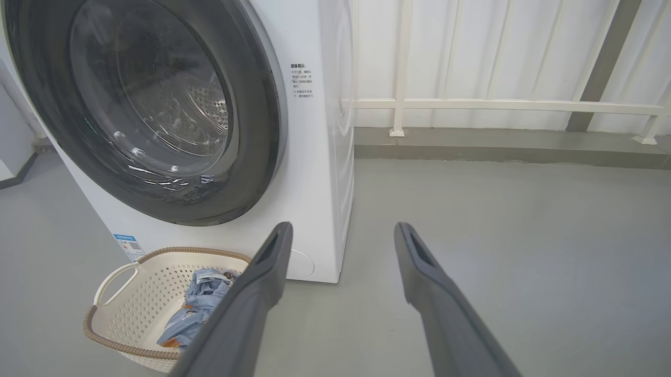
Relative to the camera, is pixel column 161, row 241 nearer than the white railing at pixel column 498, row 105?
yes
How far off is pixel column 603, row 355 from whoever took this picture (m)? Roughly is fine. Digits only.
0.42
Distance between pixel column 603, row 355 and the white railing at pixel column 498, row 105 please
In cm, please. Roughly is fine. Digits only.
87
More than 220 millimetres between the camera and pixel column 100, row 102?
yes
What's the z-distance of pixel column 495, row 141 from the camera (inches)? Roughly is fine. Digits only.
41
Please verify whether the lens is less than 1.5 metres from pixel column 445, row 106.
yes
